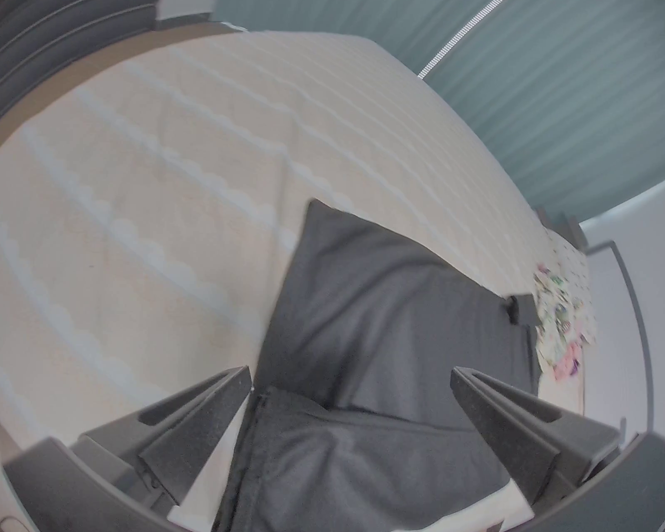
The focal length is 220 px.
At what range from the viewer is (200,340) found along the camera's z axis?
5.07 inches

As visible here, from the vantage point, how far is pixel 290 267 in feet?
0.579

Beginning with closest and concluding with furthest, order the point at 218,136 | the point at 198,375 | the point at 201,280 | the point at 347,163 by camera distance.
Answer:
1. the point at 198,375
2. the point at 201,280
3. the point at 218,136
4. the point at 347,163

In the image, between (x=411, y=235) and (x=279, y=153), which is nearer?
(x=279, y=153)

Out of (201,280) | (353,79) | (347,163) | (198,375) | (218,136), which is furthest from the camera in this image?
(353,79)

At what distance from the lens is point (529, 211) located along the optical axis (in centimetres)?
91.6

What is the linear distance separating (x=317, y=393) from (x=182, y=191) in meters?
0.191

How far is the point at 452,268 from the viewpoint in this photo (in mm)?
275

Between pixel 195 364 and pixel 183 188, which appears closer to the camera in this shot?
pixel 195 364

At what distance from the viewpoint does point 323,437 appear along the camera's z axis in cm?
13.5

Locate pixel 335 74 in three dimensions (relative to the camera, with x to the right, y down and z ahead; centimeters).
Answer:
(-0.1, -40.0, 36.5)

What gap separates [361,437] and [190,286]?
17.4 cm

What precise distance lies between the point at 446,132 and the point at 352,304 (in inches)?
26.67

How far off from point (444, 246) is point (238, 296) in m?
0.282

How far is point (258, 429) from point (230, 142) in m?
0.249

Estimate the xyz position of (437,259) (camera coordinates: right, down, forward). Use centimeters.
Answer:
(13.5, -0.8, 26.3)

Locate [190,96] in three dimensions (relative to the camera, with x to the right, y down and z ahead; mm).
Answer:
(-168, -195, 187)

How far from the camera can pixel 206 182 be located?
0.167 meters

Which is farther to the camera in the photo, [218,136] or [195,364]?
[218,136]

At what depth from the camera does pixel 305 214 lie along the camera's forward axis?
0.665ft

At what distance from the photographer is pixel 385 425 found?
0.523 ft

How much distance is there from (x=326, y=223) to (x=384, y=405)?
17.4 cm

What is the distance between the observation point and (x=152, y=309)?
0.394 feet
